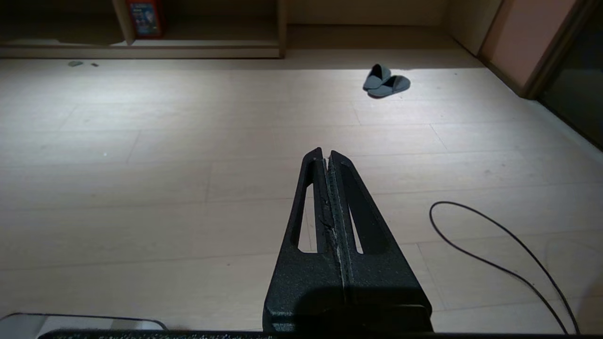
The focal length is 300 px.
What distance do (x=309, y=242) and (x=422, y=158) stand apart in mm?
589

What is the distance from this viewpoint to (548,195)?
3.401 feet

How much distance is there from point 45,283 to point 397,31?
88.29 inches

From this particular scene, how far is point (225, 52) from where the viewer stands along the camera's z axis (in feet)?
5.467

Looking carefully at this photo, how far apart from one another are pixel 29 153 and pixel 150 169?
45.0cm

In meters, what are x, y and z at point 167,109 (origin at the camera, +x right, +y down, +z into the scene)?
(-0.591, -0.261, 1.313)

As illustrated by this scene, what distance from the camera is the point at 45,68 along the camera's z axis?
1503 mm

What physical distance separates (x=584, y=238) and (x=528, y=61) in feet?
3.232

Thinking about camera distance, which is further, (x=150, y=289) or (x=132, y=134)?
(x=132, y=134)

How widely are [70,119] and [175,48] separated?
64.5 centimetres

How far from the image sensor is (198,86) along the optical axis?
1463mm

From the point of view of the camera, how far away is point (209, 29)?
177.7 cm

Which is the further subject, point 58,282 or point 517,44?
point 517,44

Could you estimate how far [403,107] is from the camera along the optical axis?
1428 mm

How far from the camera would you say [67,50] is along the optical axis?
5.093 ft

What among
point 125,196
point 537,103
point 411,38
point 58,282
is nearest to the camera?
point 58,282

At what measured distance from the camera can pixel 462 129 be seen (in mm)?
1311

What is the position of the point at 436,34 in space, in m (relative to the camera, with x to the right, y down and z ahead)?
(0.913, -0.938, 2.102)

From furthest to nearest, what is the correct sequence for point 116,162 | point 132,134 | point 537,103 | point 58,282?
point 537,103 → point 132,134 → point 116,162 → point 58,282

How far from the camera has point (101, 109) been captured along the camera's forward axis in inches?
50.56

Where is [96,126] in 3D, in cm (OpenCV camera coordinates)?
(-82.8, -17.5, 120.4)

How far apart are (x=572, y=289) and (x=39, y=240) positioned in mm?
1434

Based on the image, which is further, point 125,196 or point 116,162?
point 116,162
